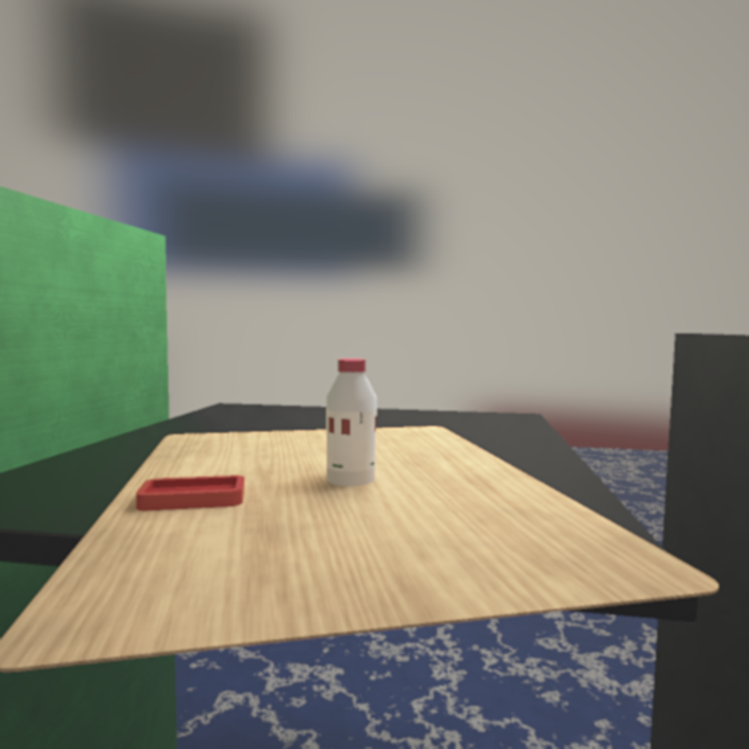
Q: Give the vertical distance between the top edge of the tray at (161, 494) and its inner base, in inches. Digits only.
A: 0.3
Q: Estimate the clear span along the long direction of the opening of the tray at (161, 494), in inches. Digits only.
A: 3.2
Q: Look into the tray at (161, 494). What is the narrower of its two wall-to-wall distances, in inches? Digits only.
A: 1.6
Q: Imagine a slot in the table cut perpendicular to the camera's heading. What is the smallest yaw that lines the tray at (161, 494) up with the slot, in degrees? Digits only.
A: 11
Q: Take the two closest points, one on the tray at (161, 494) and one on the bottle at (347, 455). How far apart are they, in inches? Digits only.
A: 3.5
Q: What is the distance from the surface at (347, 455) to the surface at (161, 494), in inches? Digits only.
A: 7.1
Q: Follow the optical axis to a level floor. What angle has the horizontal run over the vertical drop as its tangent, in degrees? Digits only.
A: 85
